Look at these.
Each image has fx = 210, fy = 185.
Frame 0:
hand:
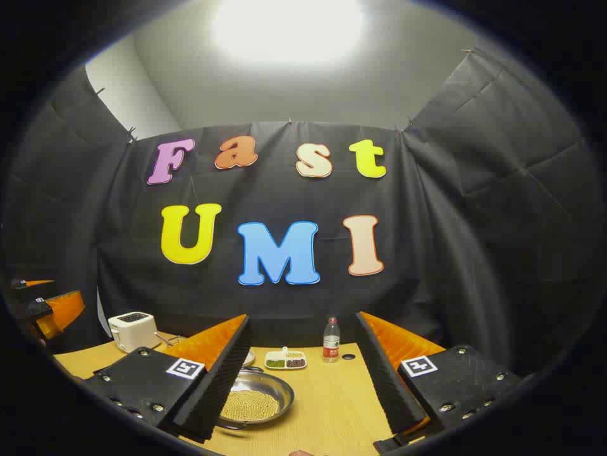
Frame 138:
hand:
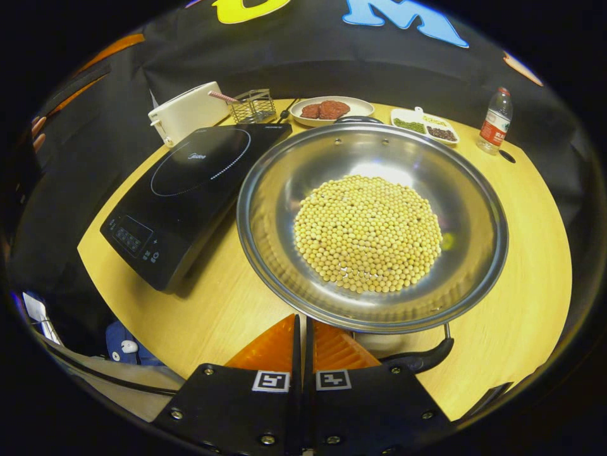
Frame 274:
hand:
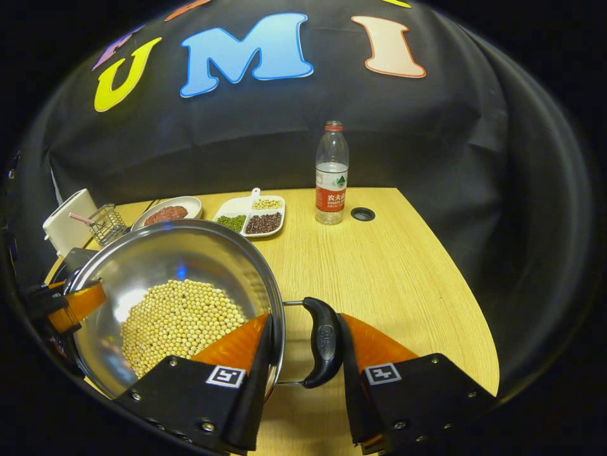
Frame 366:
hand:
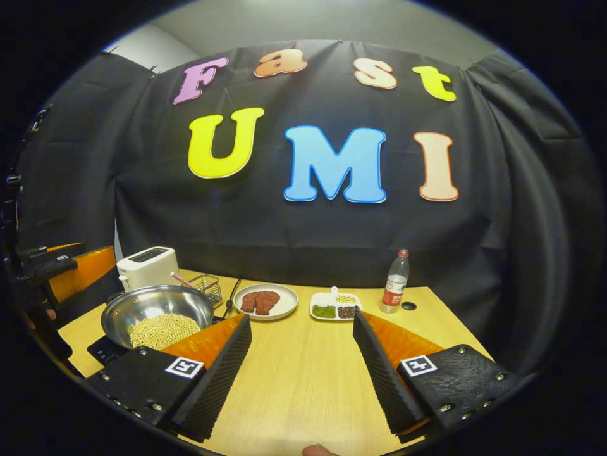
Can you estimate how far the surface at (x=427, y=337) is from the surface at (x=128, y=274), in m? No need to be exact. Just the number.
0.85
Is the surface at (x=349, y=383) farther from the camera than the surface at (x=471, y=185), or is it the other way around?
surface at (x=471, y=185)
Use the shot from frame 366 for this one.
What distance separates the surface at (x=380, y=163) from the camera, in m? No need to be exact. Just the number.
0.63
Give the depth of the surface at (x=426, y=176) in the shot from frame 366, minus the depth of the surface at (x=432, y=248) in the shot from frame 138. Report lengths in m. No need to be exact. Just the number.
0.42
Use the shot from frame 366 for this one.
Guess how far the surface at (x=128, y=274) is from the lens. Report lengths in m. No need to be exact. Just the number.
0.41
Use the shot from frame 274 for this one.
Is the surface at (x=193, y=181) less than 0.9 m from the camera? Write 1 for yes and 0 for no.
1
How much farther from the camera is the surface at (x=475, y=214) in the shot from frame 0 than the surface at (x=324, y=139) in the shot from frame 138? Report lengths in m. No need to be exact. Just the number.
0.38
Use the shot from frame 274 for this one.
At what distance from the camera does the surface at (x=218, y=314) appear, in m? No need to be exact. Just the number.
0.18
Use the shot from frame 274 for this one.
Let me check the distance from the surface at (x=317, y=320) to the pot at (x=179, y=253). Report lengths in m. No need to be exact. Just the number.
0.20
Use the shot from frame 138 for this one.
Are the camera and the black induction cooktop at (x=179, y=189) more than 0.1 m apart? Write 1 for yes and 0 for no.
1
